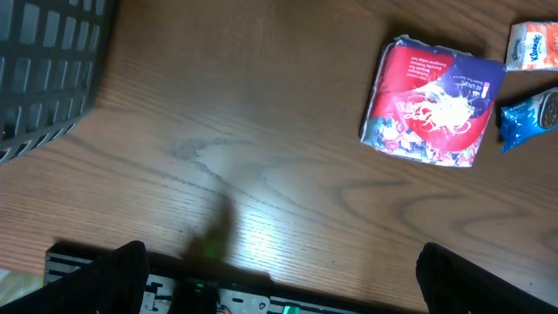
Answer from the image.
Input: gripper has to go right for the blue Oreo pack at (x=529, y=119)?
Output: yes
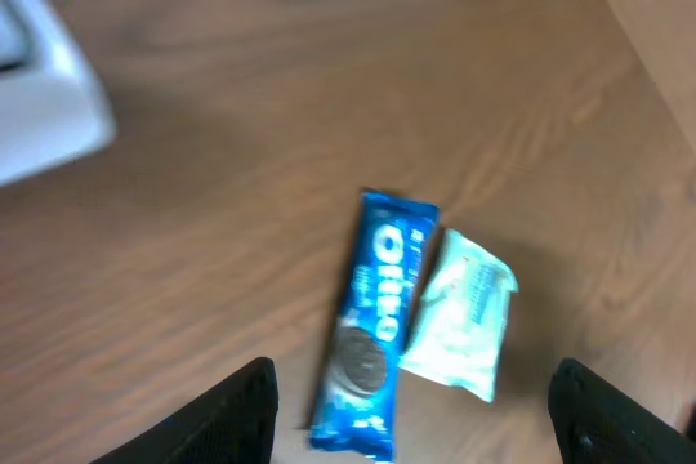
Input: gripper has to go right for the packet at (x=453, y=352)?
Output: yes
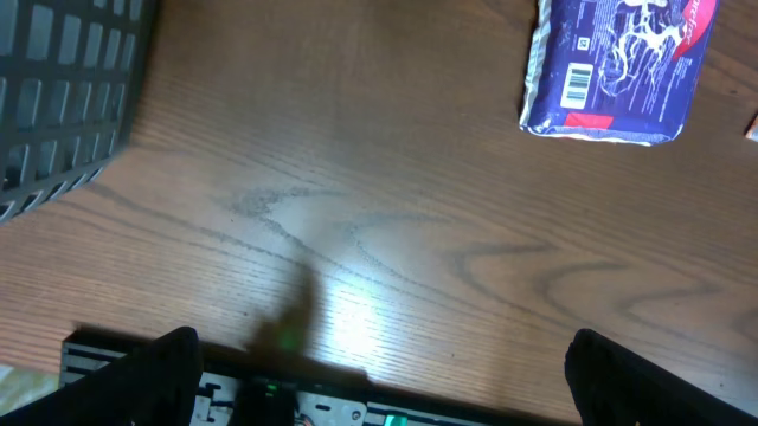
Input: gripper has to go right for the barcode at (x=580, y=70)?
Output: yes
